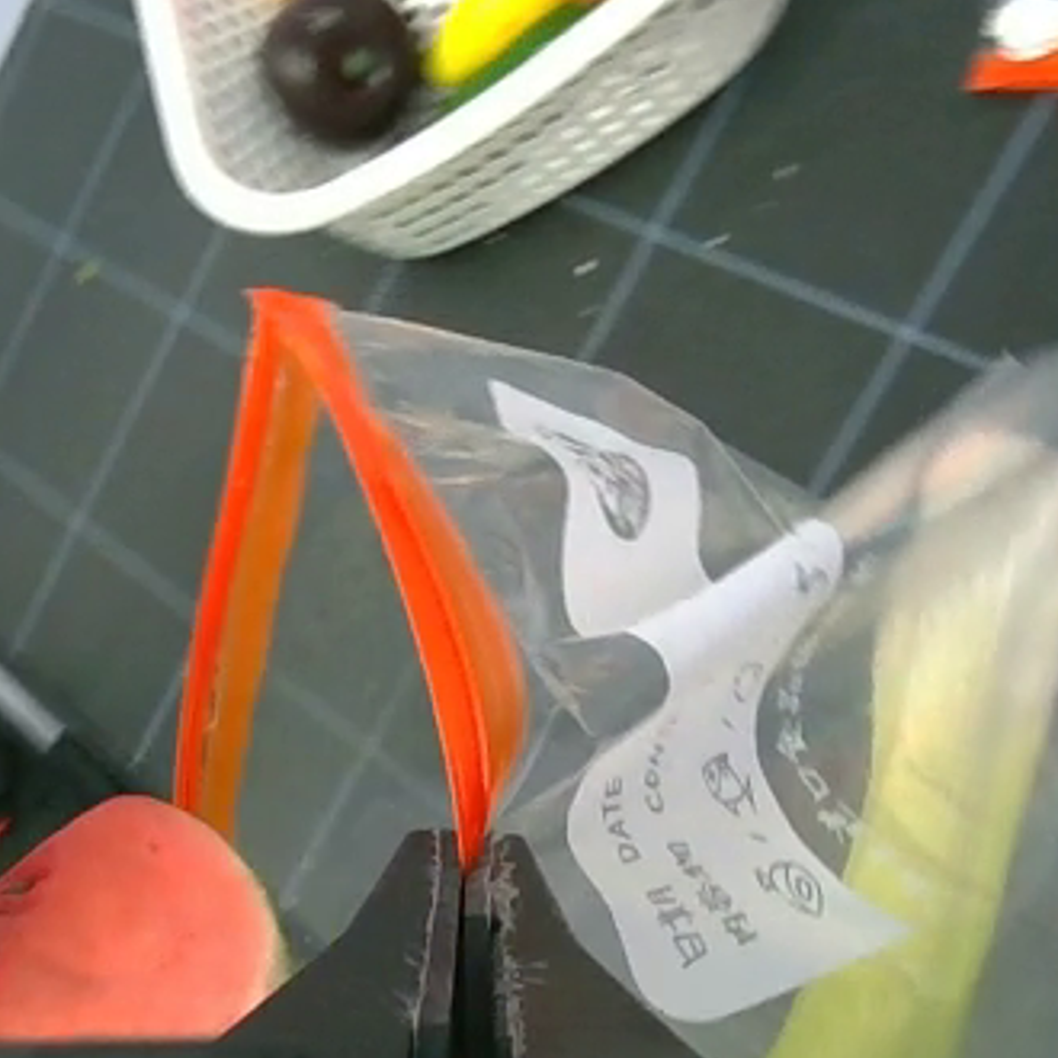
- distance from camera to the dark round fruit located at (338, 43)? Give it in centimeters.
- The dark round fruit located at (338, 43) sits about 46 cm away.
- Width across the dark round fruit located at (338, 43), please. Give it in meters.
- About 0.06 m.
